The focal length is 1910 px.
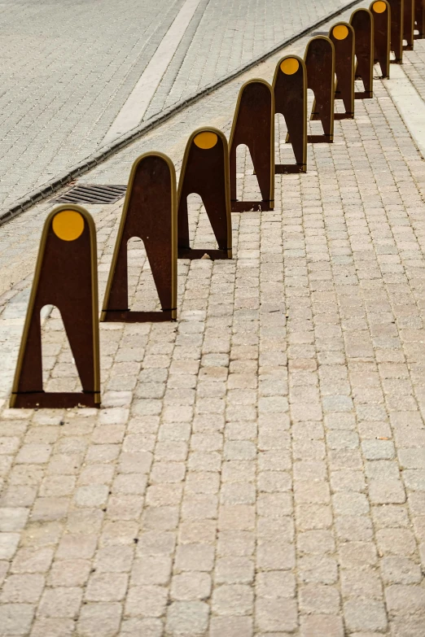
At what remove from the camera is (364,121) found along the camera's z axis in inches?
885

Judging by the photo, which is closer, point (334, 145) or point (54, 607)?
point (54, 607)

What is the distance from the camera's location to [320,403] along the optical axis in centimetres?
1021

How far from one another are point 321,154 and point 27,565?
12726 mm

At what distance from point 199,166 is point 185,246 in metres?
0.84

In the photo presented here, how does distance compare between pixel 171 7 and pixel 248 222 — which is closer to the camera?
pixel 248 222

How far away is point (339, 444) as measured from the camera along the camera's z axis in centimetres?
941

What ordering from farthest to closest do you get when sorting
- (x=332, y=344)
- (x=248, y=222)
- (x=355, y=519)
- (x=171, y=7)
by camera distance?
(x=171, y=7)
(x=248, y=222)
(x=332, y=344)
(x=355, y=519)

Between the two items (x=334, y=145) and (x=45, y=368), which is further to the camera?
(x=334, y=145)

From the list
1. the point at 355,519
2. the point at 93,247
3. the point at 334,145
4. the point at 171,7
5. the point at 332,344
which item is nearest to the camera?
the point at 355,519

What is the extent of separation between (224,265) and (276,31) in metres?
21.2

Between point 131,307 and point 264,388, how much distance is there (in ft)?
7.77

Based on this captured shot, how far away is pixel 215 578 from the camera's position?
755 cm

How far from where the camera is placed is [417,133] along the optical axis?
2129 centimetres

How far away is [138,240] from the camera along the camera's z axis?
14992 mm

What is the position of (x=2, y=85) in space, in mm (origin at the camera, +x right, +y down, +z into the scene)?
(-2959, -3286, 26946)

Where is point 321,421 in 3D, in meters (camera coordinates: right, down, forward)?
(0.56, 0.53, 9.84)

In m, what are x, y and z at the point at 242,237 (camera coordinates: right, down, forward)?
(0.24, -0.65, 15.46)

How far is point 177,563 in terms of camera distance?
7.73m

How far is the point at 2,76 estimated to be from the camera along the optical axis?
28.3 m

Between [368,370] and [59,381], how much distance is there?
5.80 ft

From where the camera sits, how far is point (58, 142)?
834 inches

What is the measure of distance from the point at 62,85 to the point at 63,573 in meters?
19.7
